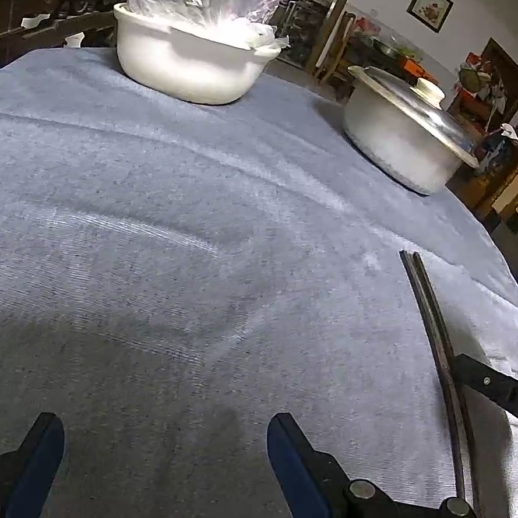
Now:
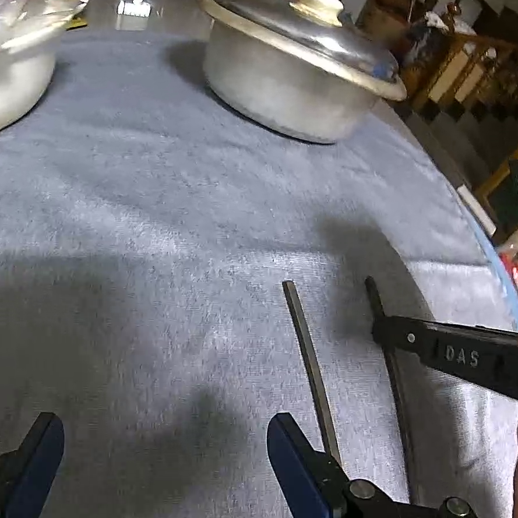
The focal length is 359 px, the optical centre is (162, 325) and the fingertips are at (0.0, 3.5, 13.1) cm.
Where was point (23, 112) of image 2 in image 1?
[231, 100]
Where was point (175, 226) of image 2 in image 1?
[341, 196]
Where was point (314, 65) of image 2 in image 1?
[425, 129]
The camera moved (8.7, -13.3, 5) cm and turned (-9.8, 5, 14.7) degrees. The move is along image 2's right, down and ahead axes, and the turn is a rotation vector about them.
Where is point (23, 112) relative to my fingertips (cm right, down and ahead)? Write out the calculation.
Match in image 1: (231, 100)
Lens distortion: too large to triangulate
Depth by eye ~ 22.7 cm
Right of the camera ~ -10.8 cm
Down from the camera ~ -16.6 cm
Offset = (right, down, depth) - fingertips = (-10.8, -16.6, 22.7) - (0.0, 3.5, 13.1) = (-10.8, -20.1, 9.6) cm
Is that point where the fingertips would close? no
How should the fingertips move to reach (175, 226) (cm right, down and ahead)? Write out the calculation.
Match in image 1: (341, 196)
Lens distortion: too large to triangulate
Depth by eye ~ 21.0 cm
Right of the camera ~ 0.8 cm
Down from the camera ~ -6.0 cm
Offset = (right, down, depth) - fingertips = (0.8, -6.0, 21.0) - (0.0, 3.5, 13.1) = (0.8, -9.5, 7.9) cm
Is that point where the fingertips would close? no
